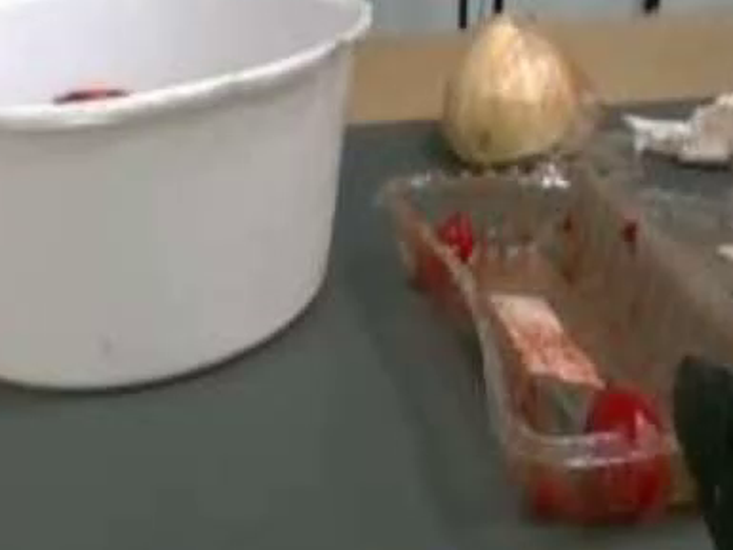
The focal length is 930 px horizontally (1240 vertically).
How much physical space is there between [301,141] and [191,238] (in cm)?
5.2

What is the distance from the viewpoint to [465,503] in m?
0.29

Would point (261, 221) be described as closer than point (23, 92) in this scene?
Yes

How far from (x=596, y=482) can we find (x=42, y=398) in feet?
0.65

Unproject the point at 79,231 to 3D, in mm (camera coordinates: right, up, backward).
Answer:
(-99, 11, -313)

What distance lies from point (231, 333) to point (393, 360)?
0.06 meters

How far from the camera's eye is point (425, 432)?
325 millimetres

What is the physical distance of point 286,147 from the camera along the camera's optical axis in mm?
347

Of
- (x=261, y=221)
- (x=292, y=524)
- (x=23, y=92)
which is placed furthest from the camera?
(x=23, y=92)

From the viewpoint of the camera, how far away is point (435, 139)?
1.898 feet

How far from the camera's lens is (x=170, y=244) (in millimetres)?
327

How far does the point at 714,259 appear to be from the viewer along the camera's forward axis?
16.26 inches

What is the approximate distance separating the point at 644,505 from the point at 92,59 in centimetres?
33.4

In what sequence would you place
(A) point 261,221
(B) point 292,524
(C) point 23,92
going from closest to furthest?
(B) point 292,524 < (A) point 261,221 < (C) point 23,92

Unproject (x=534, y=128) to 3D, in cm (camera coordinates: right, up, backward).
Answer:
(8.8, 5.8, -53.0)

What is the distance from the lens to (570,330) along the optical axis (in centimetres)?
37.0

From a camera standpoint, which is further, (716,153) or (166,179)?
(716,153)

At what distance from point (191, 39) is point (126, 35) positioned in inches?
1.39

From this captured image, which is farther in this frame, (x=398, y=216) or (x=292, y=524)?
(x=398, y=216)

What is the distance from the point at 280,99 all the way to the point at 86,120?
0.07 meters

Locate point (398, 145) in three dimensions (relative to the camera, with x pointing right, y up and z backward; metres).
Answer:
(0.017, 0.057, -0.574)

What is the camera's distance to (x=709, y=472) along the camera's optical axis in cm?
12.2

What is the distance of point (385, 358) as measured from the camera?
0.37 meters
